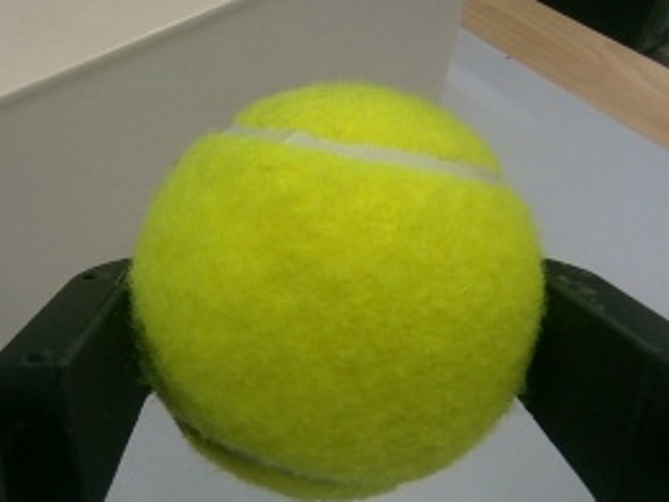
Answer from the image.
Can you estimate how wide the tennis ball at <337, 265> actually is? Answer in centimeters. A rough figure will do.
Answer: 6 cm
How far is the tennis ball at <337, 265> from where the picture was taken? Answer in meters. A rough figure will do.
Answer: 0.07 m
